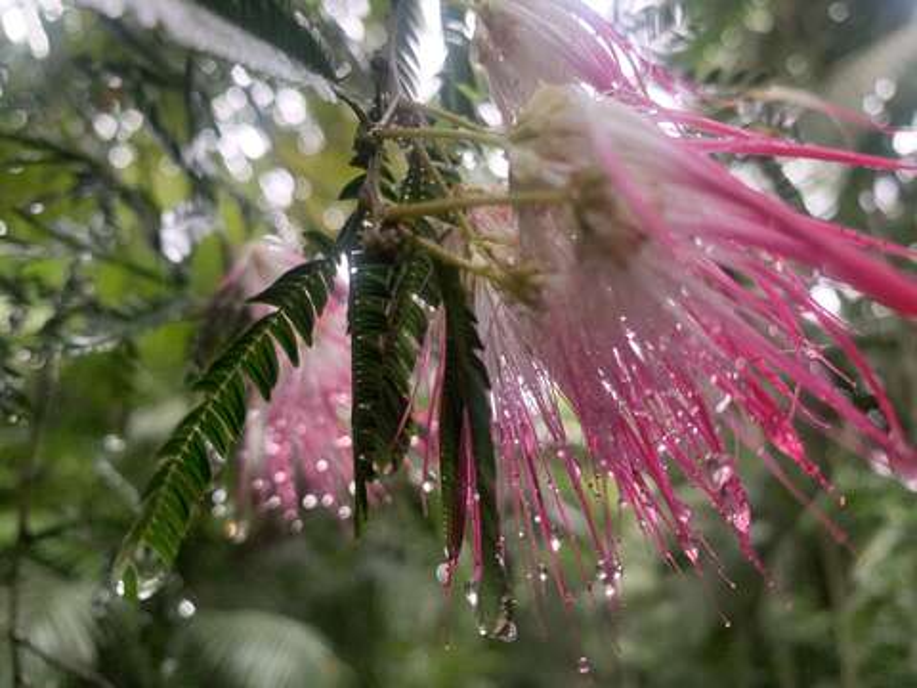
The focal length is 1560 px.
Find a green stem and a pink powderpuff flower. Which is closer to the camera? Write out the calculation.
Green stem: pixel (476, 203), depth ≈ 14.3 cm
Pink powderpuff flower: pixel (300, 408), depth ≈ 24.3 cm
Compare the depths: 14.3 < 24.3
Answer: green stem
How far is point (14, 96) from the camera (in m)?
0.238
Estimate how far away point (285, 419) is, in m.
0.241
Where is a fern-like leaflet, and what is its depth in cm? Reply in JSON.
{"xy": [218, 423], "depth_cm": 15.7}
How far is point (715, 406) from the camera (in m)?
0.162
